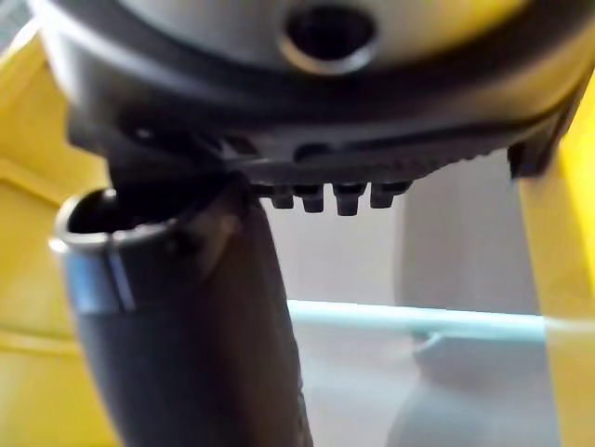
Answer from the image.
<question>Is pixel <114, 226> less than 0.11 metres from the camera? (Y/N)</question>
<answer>Y</answer>
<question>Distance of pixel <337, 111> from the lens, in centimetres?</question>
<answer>roughly 6.0 centimetres</answer>
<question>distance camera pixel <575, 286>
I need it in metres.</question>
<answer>roughly 0.106 metres</answer>
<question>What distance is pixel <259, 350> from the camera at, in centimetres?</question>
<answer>roughly 7.6 centimetres</answer>
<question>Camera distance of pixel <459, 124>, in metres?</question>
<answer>roughly 0.063 metres</answer>
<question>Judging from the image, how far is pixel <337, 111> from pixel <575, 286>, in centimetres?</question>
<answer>roughly 11.7 centimetres</answer>
